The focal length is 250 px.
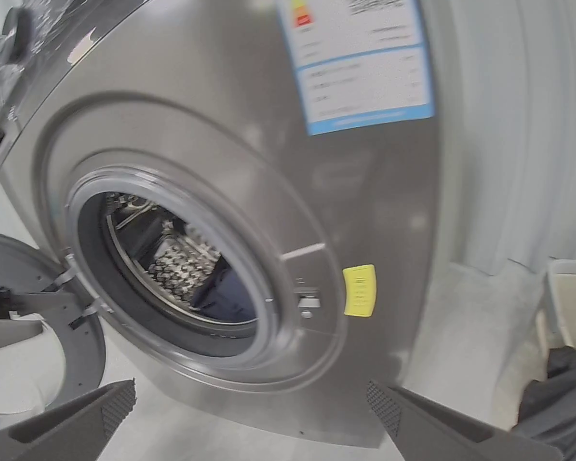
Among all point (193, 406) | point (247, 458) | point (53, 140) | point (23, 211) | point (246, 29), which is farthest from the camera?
point (193, 406)

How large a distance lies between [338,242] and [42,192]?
378mm

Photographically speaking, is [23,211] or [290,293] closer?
[290,293]

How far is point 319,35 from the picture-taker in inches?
4.36

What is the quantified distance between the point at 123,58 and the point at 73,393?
1.860 feet

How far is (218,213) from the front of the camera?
0.642 ft

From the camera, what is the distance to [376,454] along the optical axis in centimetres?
40.0

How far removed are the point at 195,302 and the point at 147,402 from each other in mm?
466

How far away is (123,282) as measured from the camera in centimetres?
37.4

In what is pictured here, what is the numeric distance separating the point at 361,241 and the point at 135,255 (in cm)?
45.9

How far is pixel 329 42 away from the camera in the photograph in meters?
0.11

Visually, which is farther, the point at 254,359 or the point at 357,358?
the point at 254,359

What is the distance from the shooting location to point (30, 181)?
0.23 m

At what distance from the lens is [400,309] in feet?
0.63

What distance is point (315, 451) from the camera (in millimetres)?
429

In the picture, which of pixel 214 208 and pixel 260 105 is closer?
pixel 260 105

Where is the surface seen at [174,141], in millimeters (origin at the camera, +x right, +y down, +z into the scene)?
(-81, -68, 169)

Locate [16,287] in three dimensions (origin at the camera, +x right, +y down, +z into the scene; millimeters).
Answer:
(-415, 79, 242)

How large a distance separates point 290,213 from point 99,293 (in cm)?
38.0

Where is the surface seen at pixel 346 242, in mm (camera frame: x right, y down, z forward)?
(40, 8, 173)

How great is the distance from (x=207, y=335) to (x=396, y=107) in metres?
0.42

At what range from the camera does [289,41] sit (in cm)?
11.5

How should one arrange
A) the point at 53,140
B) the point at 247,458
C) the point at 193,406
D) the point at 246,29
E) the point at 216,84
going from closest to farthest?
the point at 246,29 → the point at 216,84 → the point at 53,140 → the point at 247,458 → the point at 193,406
